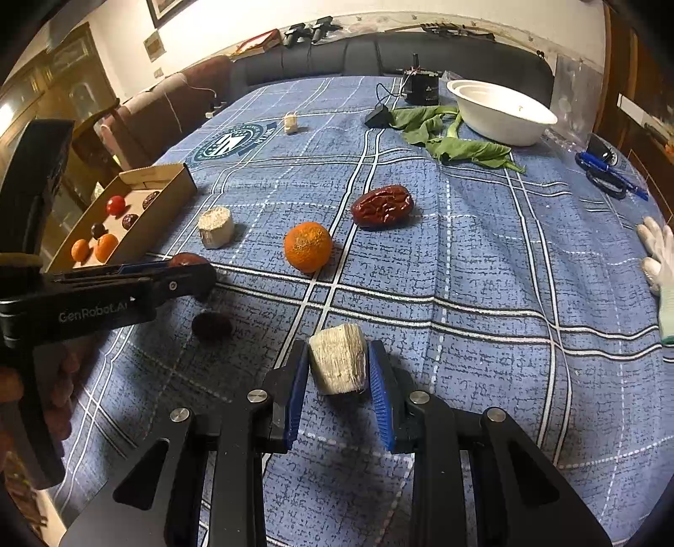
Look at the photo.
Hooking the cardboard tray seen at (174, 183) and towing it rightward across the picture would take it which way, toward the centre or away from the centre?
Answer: toward the centre
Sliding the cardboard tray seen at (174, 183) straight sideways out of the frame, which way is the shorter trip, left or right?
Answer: left
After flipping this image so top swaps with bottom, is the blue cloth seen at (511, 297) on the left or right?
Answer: right
